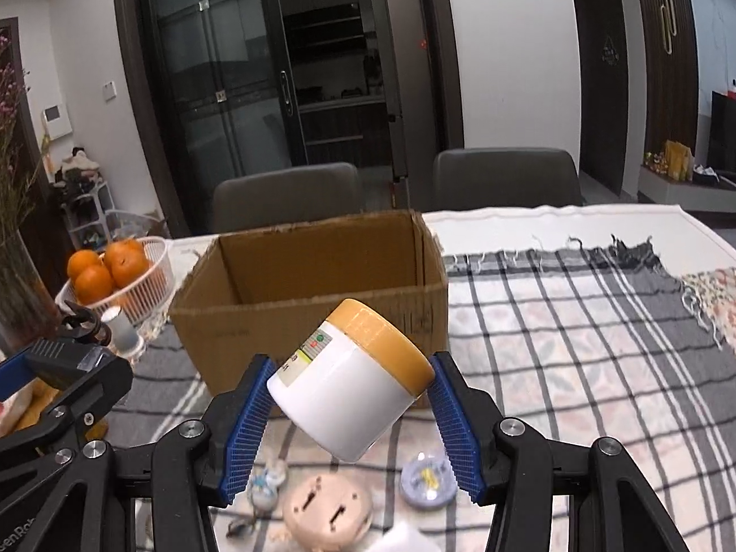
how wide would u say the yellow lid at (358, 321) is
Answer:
1.0 cm
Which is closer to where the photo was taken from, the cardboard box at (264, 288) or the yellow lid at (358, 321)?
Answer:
the yellow lid
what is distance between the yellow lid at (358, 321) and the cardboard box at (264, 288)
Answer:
32.9 cm
